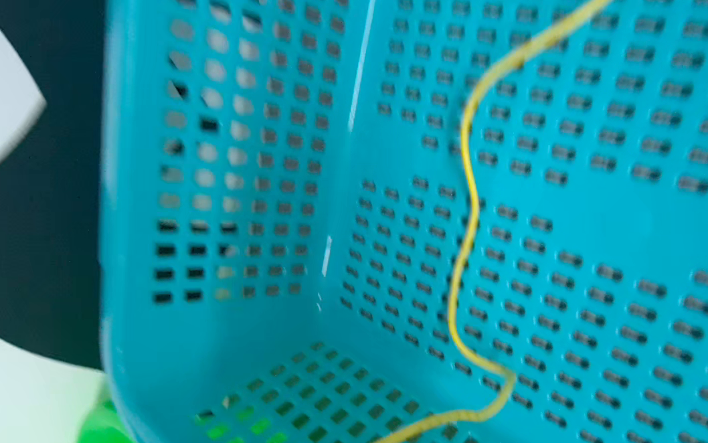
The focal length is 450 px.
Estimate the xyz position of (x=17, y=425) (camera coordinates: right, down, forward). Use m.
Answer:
(-0.190, 0.110, 0.256)

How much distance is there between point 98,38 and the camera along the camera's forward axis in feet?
0.808

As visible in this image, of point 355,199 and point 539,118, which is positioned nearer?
point 539,118

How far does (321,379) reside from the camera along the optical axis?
0.218m

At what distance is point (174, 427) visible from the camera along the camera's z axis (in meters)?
0.187

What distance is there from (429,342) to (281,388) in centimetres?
7.4

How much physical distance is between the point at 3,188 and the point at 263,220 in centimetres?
12.6

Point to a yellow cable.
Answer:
(474, 194)

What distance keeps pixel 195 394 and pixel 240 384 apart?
2.0cm

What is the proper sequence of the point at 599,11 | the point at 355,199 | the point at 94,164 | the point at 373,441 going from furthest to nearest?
the point at 94,164 → the point at 355,199 → the point at 373,441 → the point at 599,11

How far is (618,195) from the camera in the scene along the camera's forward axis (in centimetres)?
15.9

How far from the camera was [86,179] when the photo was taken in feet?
0.841

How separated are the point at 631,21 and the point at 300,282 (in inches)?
7.08

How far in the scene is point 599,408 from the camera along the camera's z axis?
161 mm

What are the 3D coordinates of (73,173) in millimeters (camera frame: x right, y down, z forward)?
(-147, -22, 251)

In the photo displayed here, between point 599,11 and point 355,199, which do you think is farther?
point 355,199

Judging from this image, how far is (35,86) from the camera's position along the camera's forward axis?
232 mm

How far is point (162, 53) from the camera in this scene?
0.184 meters
